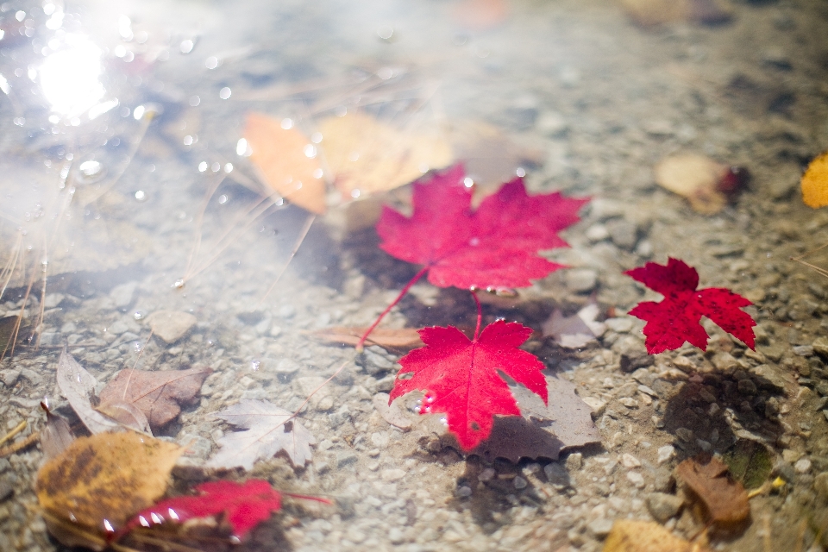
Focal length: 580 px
depth of the curled dry leaf @ (379, 153):
315 mm
the spot at (287, 399) or the tan leaf @ (106, 479) farther away:
the spot at (287, 399)
distance between the red maple leaf @ (476, 234) and the tan leaf @ (106, 479):
170 mm
distance from camera to the small stone @ (171, 324):
250 mm
straight-line distance the small stone @ (171, 324) to the spot at (287, 399):
64 mm
the red maple leaf @ (476, 234) camera depth:
258 mm
sensor-to-spot at (571, 40) distance:
394 mm
the spot at (639, 392) distance from viewpoint:
234 mm
